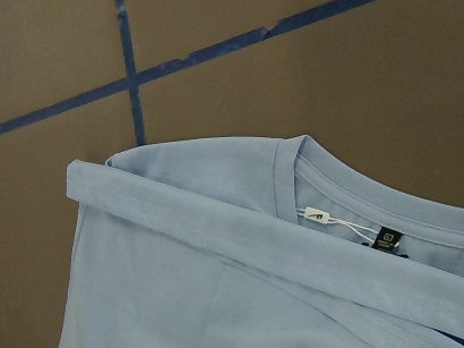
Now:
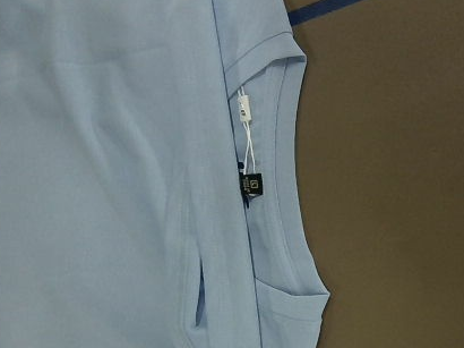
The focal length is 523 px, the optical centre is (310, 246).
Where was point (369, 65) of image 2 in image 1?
[424, 48]
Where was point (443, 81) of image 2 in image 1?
out of view
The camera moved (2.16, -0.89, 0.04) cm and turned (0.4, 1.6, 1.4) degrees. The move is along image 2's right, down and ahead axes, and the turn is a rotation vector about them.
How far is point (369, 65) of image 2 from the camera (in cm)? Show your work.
Same point in image 1: (424, 48)
Lens distortion: small
Without the rotation = (424, 48) rotated by (-0.4, -1.6, -1.4) degrees = (404, 51)
Parallax in x = 404 - 369 = 35 px
Pixels from centre = 404 - 310 = 94 px
Depth = (focal length * move right - pixels from centre * move ahead) / parallax = (523 * 2.16 - 94 * 0.04) / 35 = (1129.68 - 3.76) / 35 = 1125.92 / 35 = 32.2 cm
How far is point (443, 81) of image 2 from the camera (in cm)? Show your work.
Same point in image 1: out of view, so can't triangulate
Depth: about 31.5 cm
